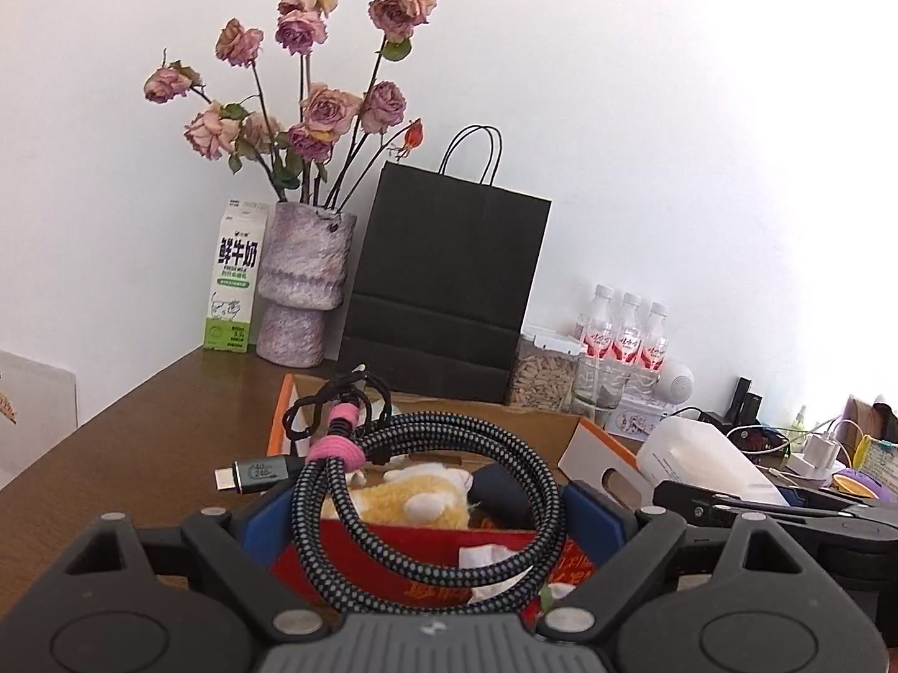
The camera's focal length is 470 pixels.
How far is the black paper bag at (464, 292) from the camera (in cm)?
68.0
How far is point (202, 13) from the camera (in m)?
0.594
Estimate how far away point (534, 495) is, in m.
0.145
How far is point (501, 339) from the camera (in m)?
0.683
